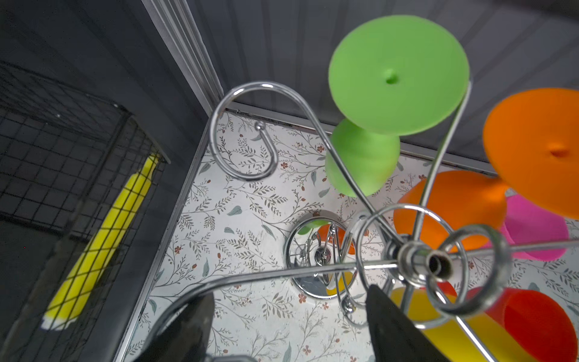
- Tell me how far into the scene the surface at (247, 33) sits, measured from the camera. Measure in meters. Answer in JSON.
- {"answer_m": 0.350}
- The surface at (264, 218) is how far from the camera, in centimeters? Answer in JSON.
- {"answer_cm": 43.1}
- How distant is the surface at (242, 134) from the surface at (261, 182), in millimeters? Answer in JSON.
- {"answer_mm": 126}
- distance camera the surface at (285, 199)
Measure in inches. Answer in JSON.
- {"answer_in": 17.4}
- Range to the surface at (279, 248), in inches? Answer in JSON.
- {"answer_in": 16.3}
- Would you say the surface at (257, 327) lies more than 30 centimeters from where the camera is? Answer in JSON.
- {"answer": true}
